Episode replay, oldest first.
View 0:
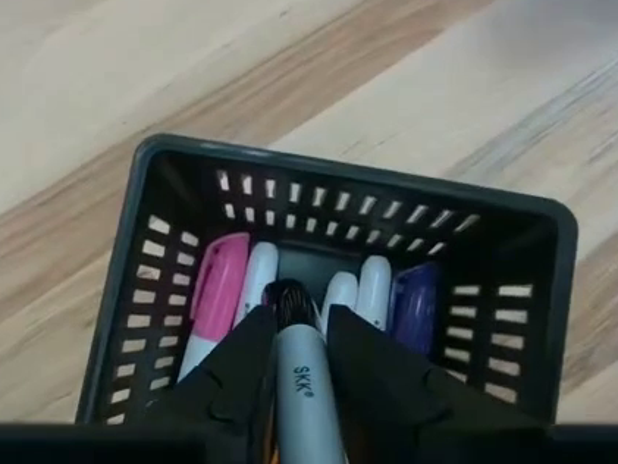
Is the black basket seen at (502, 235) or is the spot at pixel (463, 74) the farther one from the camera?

The spot at pixel (463, 74) lies farther out.

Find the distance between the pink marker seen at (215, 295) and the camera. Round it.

It's about 16 centimeters away.

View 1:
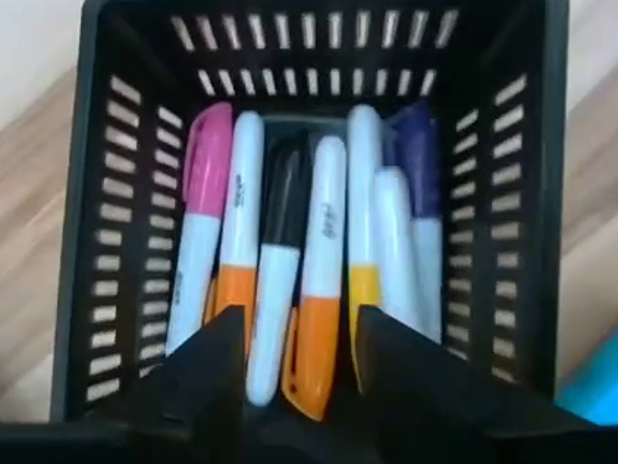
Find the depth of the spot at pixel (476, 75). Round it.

Somewhere near 14 centimeters.

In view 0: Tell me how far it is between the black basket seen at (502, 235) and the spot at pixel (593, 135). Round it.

My estimate is 8 centimeters.

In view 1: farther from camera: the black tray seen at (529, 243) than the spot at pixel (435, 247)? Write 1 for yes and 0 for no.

0

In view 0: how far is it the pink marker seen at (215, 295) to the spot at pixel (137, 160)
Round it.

6 centimeters or so.

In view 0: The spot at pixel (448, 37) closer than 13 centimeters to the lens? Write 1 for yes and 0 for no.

0

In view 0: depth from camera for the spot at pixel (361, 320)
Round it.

10 centimeters or so.

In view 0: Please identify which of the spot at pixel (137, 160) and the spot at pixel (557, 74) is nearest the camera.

The spot at pixel (137, 160) is closest.

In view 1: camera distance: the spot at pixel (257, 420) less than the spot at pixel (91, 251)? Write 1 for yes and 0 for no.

0

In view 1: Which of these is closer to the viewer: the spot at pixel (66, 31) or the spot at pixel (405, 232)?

The spot at pixel (405, 232) is nearer the lens.

